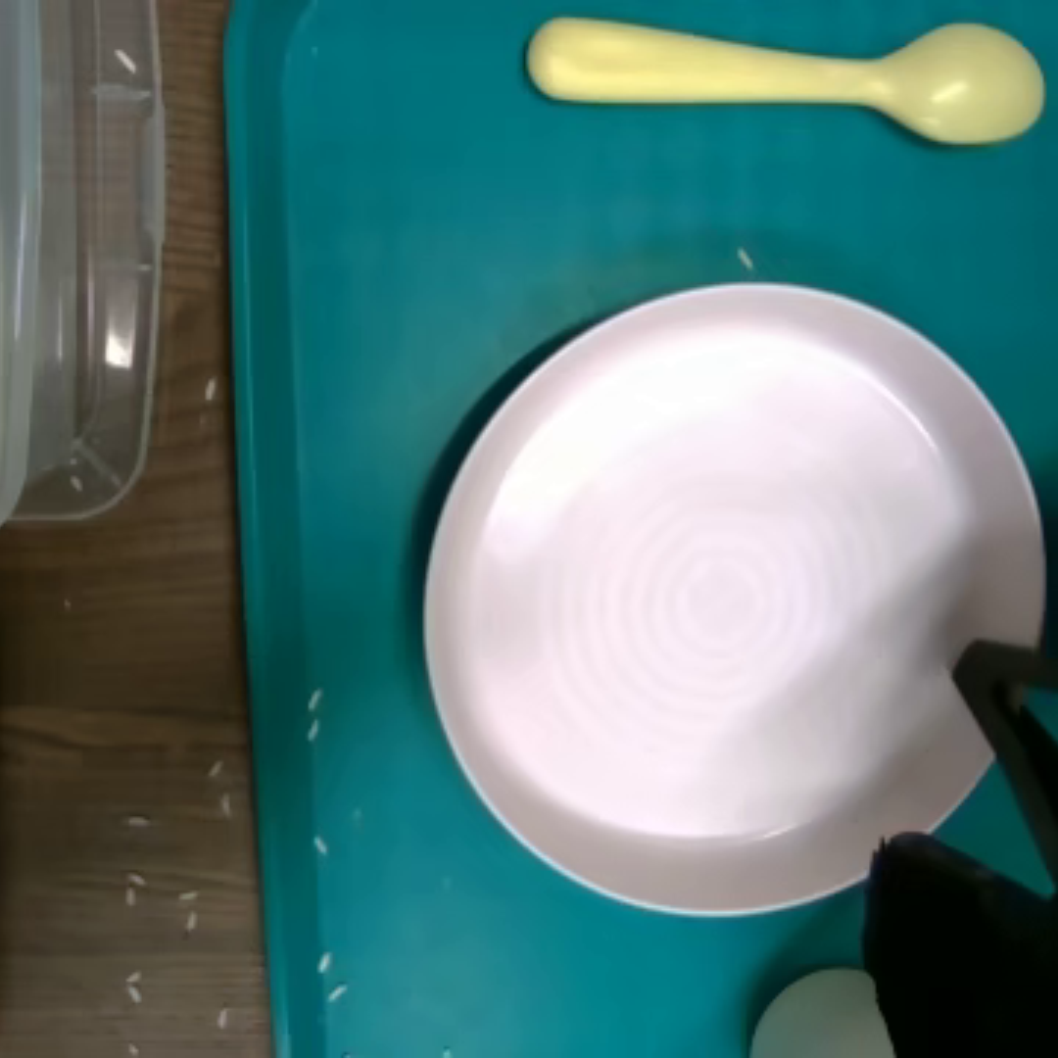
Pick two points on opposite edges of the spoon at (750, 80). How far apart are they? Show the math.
Physical size: about 15.5 cm
Edges: (532, 77), (1041, 84)
Size in the image = sqrt((1041 - 532)^2 + (84 - 77)^2) = 509 px
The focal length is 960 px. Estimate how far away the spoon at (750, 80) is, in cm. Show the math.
Distance from the camera = focal length * physical size / size in the image = 960 * 15.5 / 509 = 29.2 cm
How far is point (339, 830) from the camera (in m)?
0.295
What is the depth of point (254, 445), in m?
0.270
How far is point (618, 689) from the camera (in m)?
0.297
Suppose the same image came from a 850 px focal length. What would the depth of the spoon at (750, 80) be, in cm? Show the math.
Distance from the camera = focal length * physical size / size in the image = 850 * 15.5 / 509 = 25.9 cm
